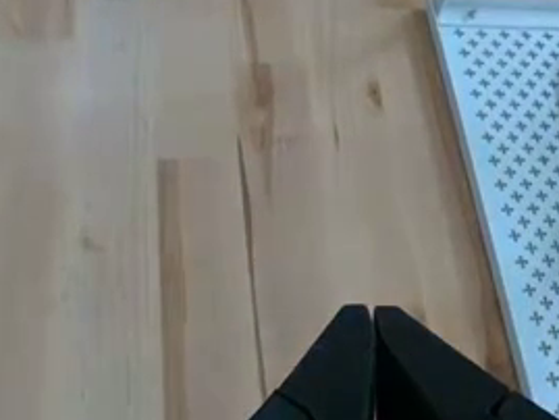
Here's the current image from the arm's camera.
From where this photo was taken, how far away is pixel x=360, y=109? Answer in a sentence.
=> It's about 395 millimetres away.
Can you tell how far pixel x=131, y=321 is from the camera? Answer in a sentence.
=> I'd estimate 319 millimetres.
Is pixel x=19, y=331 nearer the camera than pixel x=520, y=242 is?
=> Yep.
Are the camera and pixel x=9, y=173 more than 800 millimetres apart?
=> Nope.
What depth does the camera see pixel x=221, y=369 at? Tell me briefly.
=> Roughly 313 millimetres from the viewpoint.
